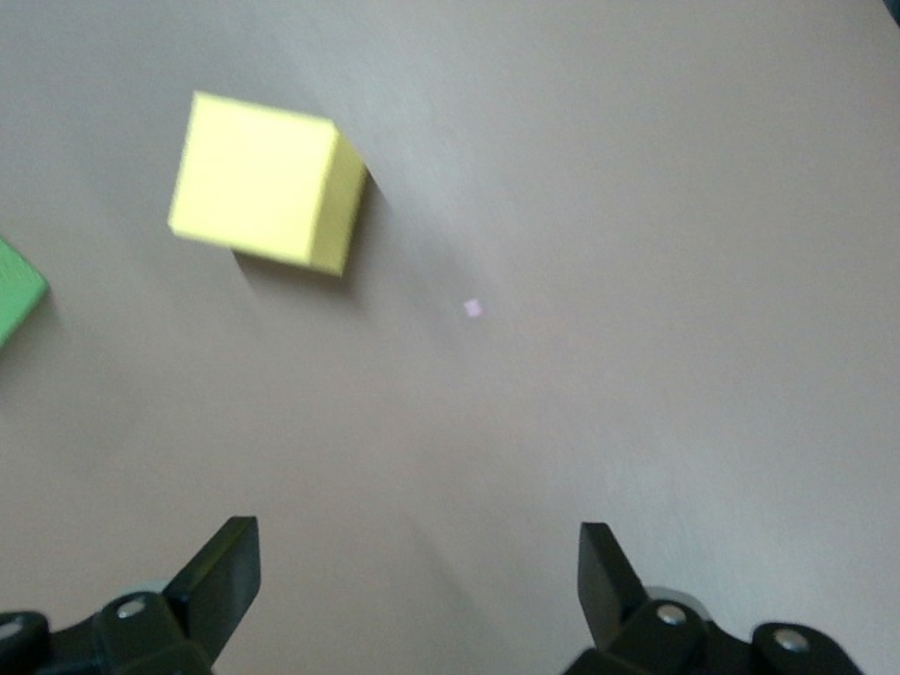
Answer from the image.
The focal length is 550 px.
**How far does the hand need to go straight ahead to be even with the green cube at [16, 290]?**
Approx. 13.3 cm

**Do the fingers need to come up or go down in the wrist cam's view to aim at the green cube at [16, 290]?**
Up

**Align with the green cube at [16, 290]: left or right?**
Left

